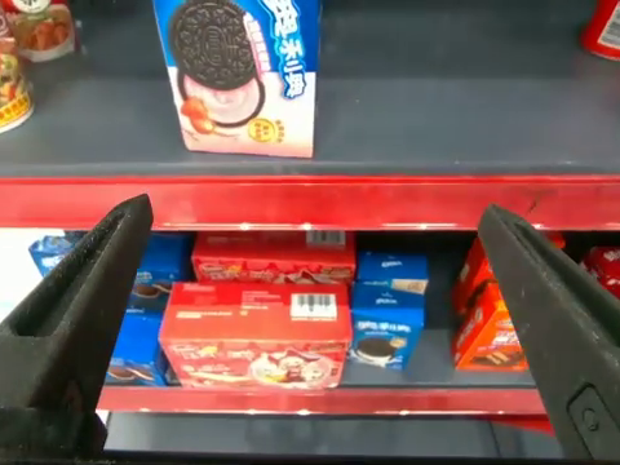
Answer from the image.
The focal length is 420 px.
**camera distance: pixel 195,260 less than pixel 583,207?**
no

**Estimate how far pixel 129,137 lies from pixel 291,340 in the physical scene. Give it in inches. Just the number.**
12.9

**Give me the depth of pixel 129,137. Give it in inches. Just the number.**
13.3

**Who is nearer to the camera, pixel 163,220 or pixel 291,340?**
pixel 163,220

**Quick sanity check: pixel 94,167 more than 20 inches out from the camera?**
no

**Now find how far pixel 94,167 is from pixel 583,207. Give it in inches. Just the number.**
14.7

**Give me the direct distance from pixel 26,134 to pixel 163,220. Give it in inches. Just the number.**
5.6

